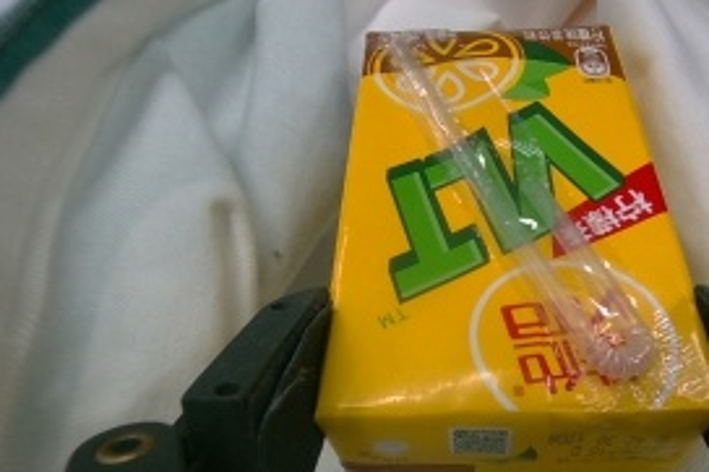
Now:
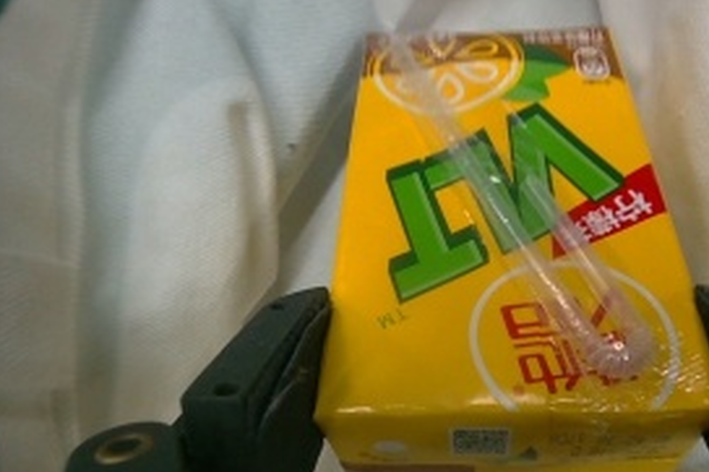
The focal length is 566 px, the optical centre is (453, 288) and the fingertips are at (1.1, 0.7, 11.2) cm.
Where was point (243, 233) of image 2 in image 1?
[218, 333]
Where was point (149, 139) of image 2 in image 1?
[128, 236]
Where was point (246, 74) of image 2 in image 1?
[232, 177]
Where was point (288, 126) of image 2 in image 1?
[272, 228]
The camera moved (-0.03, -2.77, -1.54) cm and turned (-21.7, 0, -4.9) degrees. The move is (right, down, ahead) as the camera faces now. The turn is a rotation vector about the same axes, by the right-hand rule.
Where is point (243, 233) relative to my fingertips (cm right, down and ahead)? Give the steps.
Match in image 1: (218, 333)
Lens distortion: small
Without the rotation = (218, 333) rotated by (21.7, 0, 4.9) degrees = (213, 92)
Parallax in y = 92 - 233 = -141 px
Pixels from centre = 92 - 288 = -196 px
Depth = (focal length * move down - pixels from centre * move ahead) / parallax = (566 * (-2.77) - (-196) * (-1.54)) / (-141) = (-1567.82 - 301.84) / (-141) = -1869.66 / (-141) = 13.3 cm
Right of the camera = (x - centre x) * depth / focal length = (243 - 453) * 13.3 / 566 = -4.9 cm
Down from the camera = (y - centre y) * depth / focal length = (233 - 288) * 13.3 / 566 = -1.3 cm
Offset = (right, down, depth) - fingertips = (-4.9, -1.3, 13.3) - (1.1, 0.7, 11.2) = (-6.0, -2.0, 2.1) cm
Between the fingers? no
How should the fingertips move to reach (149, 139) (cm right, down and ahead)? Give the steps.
Match in image 1: (128, 236)
Lens distortion: small
Without the rotation = (128, 236) rotated by (21.7, 0, 4.9) degrees = (103, -33)
Parallax in y = -33 - 139 = -172 px
Pixels from centre = -33 - 288 = -321 px
Depth = (focal length * move down - pixels from centre * move ahead) / parallax = (566 * (-2.77) - (-321) * (-1.54)) / (-172) = (-1567.82 - 494.34) / (-172) = -2062.16 / (-172) = 12.0 cm
Right of the camera = (x - centre x) * depth / focal length = (149 - 453) * 12.0 / 566 = -6.4 cm
Down from the camera = (y - centre y) * depth / focal length = (139 - 288) * 12.0 / 566 = -3.2 cm
Offset = (right, down, depth) - fingertips = (-6.4, -3.2, 12.0) - (1.1, 0.7, 11.2) = (-7.5, -3.9, 0.8) cm
Between the fingers? no
